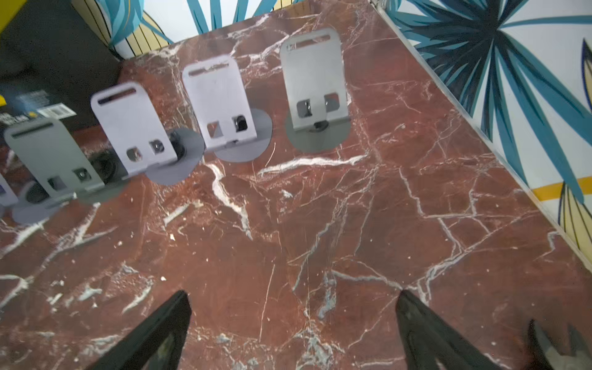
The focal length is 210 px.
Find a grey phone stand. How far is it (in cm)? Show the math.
Location: (317, 121)
Edge pixels: (287, 94), (345, 87)
Size in pixels = √((345 - 287)² + (94 - 87)²) = 58 px
True size ≈ 5.9 cm
Distance = focal length · true size / size in pixels = 210 · 5.9 / 58 = 21.4 cm
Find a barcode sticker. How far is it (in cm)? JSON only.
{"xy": [56, 111], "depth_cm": 29.6}
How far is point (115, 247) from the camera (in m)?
0.242
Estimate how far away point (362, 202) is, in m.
0.222
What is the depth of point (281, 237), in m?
0.219
